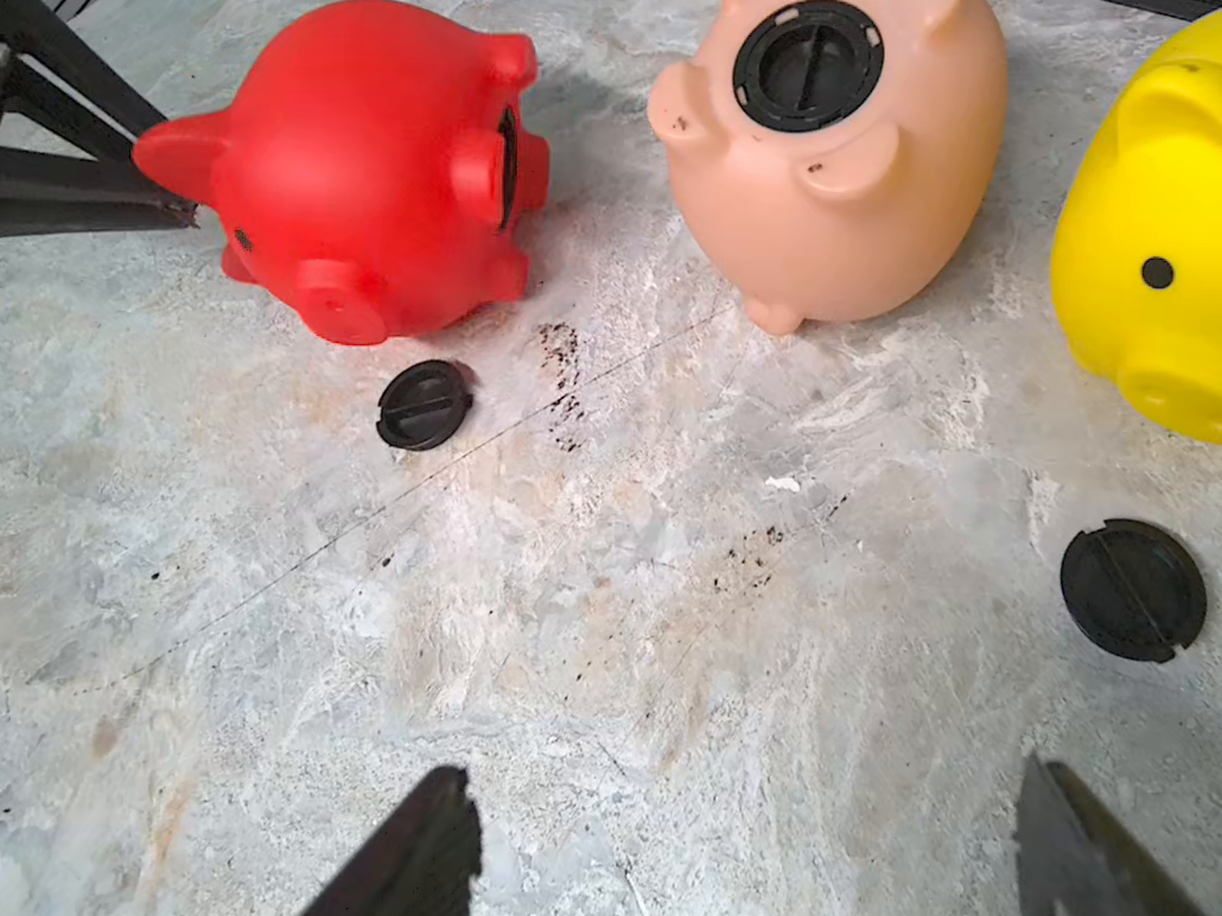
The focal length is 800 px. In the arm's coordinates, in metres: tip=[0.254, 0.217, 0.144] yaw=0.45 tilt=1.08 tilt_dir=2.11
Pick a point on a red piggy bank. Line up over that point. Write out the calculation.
Red piggy bank: at (368, 165)
Going straight down, the gripper lands at: (816, 884)
Offset right in the image ≈ -0.125 m
Offset up in the image ≈ 0.177 m
Image right, in the arm's axes = (cos(yaw), sin(yaw)) = (cos(0.45), sin(0.45)) = (0.900, 0.435)
Image up, in the arm's axes = (-sin(yaw), cos(yaw)) = (-0.435, 0.900)
Move = offset right * image right + offset up * image up = -0.125 * (0.900, 0.435) + 0.177 * (-0.435, 0.900) = (-0.189, 0.105) m
New position = tip + move = (0.254, 0.217) + (-0.189, 0.105) = (0.065, 0.322) m
Distance to move = sqrt((-0.189)^2 + 0.105^2) = 0.216 m
Lined up to begin with (within 0.02 m)? 0.216 >= 0.02, so no
